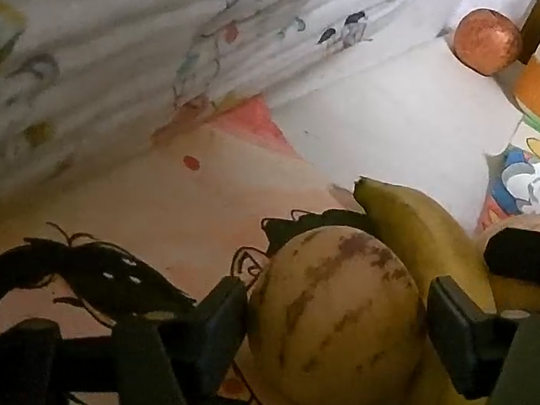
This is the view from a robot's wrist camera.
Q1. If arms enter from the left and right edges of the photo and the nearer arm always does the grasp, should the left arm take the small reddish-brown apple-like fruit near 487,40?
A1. no

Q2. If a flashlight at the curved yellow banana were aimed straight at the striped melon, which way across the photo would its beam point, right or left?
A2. left

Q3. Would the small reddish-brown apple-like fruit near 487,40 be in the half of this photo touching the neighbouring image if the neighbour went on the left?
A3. no

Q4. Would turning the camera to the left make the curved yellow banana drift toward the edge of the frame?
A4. yes

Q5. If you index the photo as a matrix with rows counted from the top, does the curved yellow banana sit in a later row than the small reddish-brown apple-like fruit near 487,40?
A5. yes

